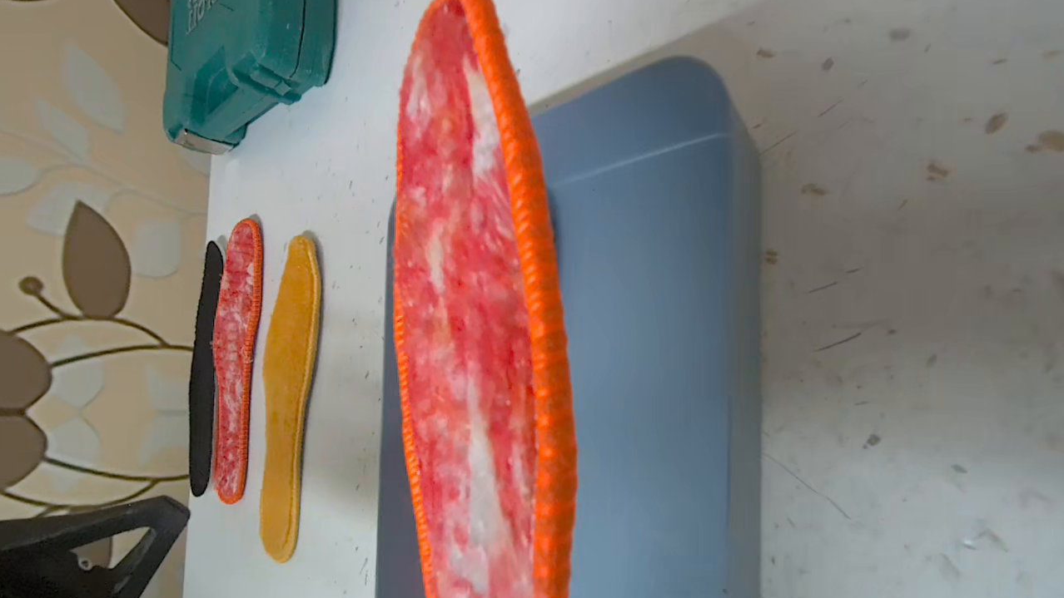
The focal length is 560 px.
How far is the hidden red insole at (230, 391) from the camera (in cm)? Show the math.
Actual size ≈ 23.9 cm
Opposite edges: (221, 500), (245, 219)
Apparent size = √((245 - 221)² + (500 - 219)²) = 282 px
Distance = focal length × actual size / apparent size = 560 × 23.9 / 282 = 47.5 cm
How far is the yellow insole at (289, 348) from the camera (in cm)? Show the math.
Actual size ≈ 23.5 cm
Opposite edges: (268, 553), (302, 234)
Apparent size = √((302 - 268)² + (553 - 234)²) = 321 px
Distance = focal length × actual size / apparent size = 560 × 23.5 / 321 = 41.0 cm
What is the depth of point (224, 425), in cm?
51.8
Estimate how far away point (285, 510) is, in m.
0.43
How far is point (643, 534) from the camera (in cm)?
21.5
